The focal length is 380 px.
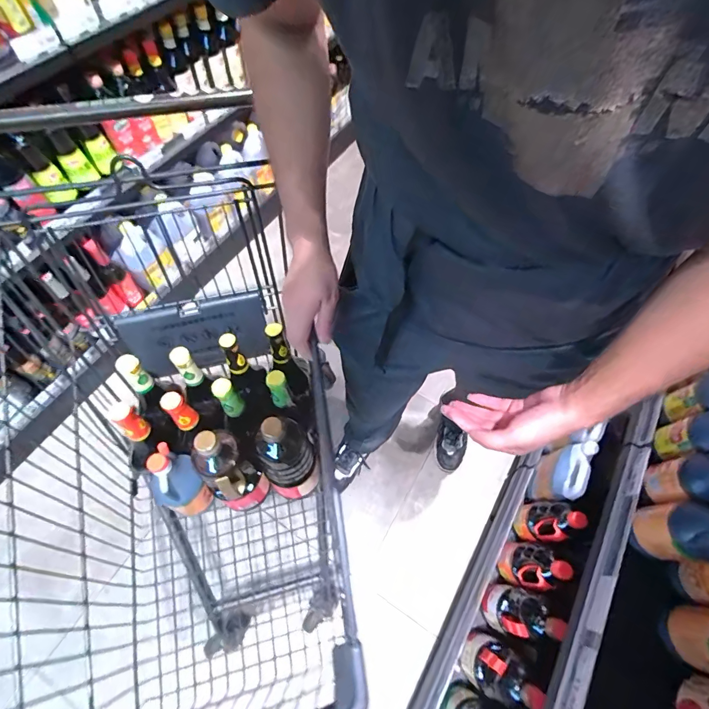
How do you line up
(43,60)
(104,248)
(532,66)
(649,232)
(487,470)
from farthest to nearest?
1. (487,470)
2. (104,248)
3. (43,60)
4. (649,232)
5. (532,66)

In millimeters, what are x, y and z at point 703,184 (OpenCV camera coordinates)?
(191, -93, 205)

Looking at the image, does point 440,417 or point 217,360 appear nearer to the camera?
point 217,360

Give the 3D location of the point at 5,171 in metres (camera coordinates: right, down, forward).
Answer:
(-0.757, -0.398, 0.816)

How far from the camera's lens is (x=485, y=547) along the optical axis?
41.15 inches

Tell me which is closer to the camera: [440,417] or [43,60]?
[43,60]

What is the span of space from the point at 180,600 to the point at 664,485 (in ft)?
2.82

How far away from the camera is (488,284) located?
0.36 m

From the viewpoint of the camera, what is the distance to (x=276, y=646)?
61.7 cm

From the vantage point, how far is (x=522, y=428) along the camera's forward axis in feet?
1.32

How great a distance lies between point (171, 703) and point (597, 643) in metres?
0.66

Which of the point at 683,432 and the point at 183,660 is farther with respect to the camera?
the point at 683,432

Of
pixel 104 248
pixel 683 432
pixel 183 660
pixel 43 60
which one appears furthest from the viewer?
pixel 104 248

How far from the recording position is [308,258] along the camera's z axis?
0.47m

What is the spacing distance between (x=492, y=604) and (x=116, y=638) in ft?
2.56

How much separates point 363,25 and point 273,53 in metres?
0.21

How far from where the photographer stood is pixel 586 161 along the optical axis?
0.20 metres

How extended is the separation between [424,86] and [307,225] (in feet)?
0.86

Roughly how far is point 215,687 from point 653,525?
0.75 meters

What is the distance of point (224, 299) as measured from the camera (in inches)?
27.65

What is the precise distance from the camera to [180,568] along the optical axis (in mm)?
688

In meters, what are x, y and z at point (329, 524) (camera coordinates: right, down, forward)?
(-0.048, 0.328, 0.725)

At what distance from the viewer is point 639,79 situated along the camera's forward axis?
16.8 centimetres
